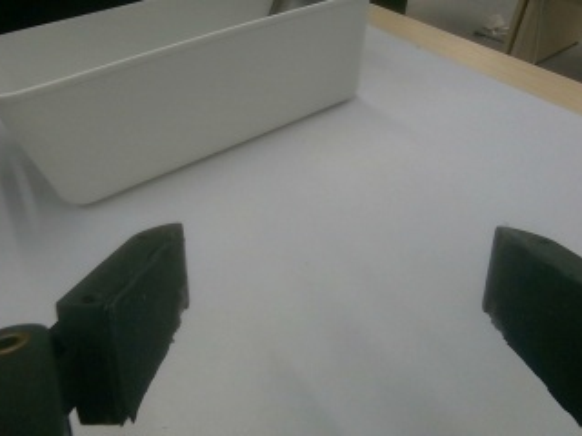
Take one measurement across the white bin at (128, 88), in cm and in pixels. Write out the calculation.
Real size ≈ 25.7 cm
Edge pixels: (7, 128), (362, 39)
Size in the image = √((362 − 7)² + (128 − 39)²) = 366 px
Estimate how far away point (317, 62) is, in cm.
31.2
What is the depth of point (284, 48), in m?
0.289
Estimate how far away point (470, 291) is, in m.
0.221
